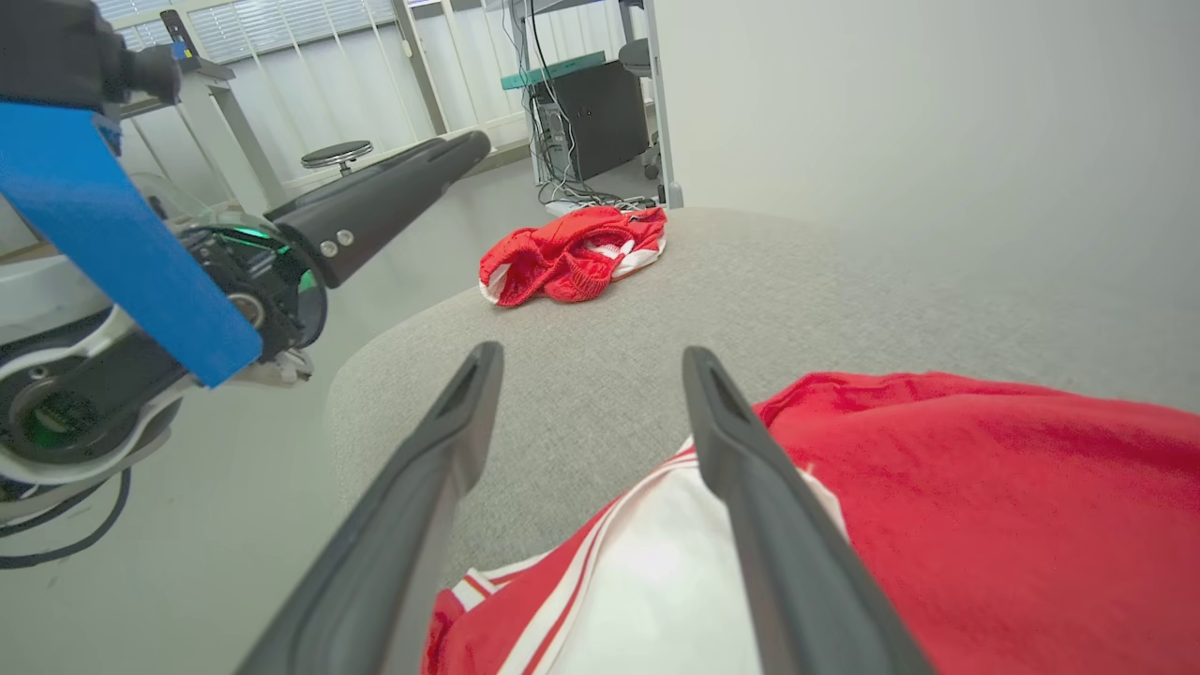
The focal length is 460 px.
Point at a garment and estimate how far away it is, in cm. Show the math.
Location: (564, 259)
Edge pixels: (480, 289), (663, 227)
Size in the image = √((663 - 480)² + (289 - 227)²) = 193 px
True size ≈ 18.6 cm
Distance from the camera = focal length · true size / size in the image = 460 · 18.6 / 193 = 44.3 cm
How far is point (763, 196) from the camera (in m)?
0.867
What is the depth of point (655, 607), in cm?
17.5
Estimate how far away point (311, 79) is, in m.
2.367
